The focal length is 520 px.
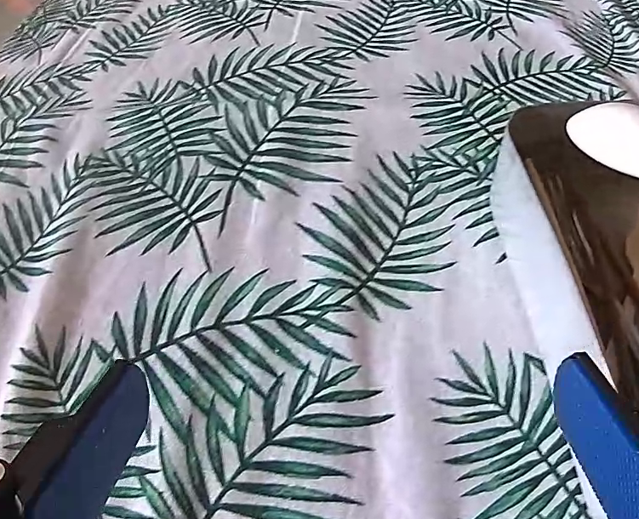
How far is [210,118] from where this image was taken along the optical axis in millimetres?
327

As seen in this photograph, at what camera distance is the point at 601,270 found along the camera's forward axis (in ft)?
0.79

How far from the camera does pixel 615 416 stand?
3.40 inches

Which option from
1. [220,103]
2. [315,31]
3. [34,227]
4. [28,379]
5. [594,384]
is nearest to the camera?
[594,384]

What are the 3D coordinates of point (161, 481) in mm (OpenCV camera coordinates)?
(-67, 93, 199)

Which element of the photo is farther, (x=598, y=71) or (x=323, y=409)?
(x=598, y=71)

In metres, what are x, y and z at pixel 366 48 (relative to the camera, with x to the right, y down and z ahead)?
(0.034, -0.158, 0.369)

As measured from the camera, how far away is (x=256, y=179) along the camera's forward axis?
0.30 metres

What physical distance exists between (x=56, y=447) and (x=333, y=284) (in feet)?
0.58

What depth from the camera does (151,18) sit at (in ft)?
1.39

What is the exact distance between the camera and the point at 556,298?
0.649 feet

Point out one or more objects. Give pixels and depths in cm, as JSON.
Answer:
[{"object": "paddle", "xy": [635, 150], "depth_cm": 18.1}, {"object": "table", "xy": [268, 206], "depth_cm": 28.3}, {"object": "tray", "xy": [550, 269], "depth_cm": 20.1}]

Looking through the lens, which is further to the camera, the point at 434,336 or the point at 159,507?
the point at 434,336

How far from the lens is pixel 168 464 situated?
203 millimetres

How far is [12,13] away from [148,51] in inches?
10.12

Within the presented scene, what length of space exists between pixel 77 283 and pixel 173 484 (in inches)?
4.77

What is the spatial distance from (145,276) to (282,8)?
0.28 metres

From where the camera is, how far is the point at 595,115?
196mm
